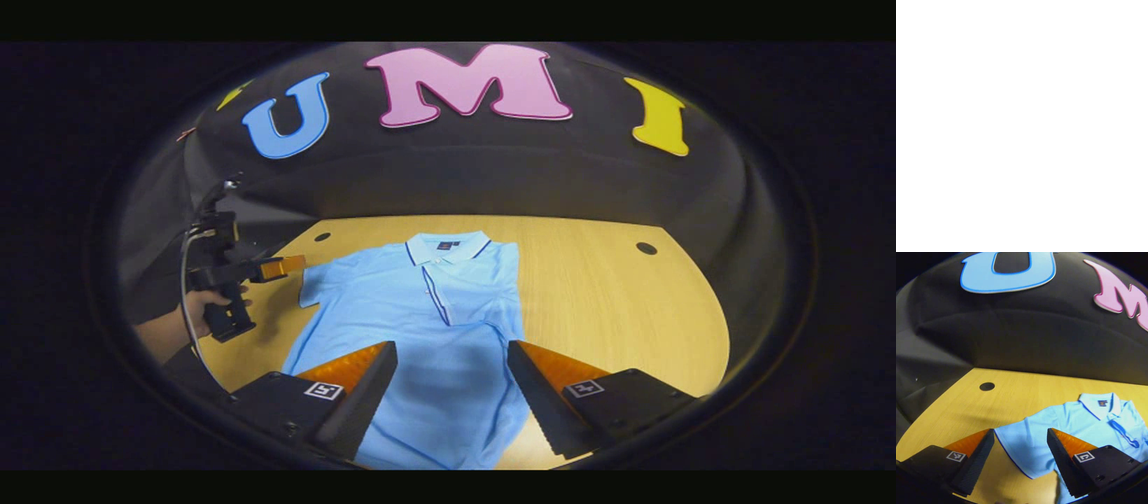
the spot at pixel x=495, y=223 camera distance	0.532 meters
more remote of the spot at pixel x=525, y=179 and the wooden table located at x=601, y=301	The spot at pixel x=525, y=179
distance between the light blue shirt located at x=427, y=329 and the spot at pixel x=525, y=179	0.419 meters
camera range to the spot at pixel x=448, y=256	0.436 meters
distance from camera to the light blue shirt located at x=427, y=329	0.305 meters
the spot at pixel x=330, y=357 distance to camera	0.264 meters
